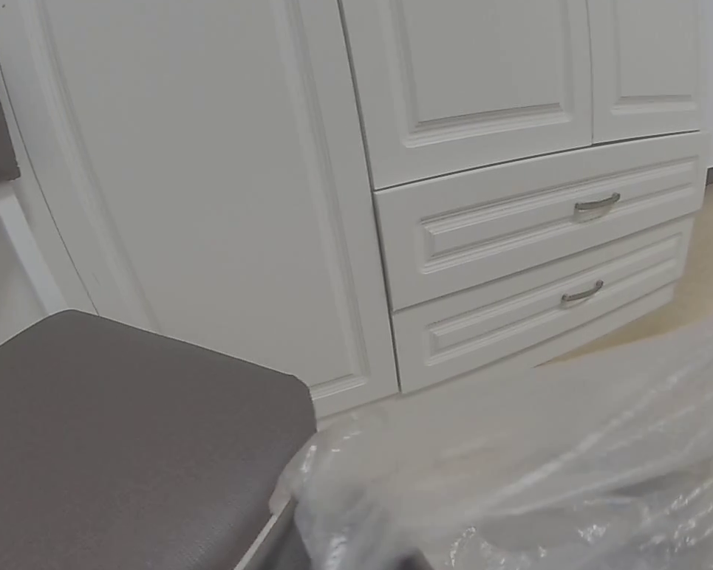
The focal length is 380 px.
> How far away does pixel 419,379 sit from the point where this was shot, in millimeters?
664 millimeters
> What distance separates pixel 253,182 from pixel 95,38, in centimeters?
25.0 centimeters
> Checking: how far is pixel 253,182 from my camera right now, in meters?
0.444 meters
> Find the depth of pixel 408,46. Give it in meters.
0.426 meters
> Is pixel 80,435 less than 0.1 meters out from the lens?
no
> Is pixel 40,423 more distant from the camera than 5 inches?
yes
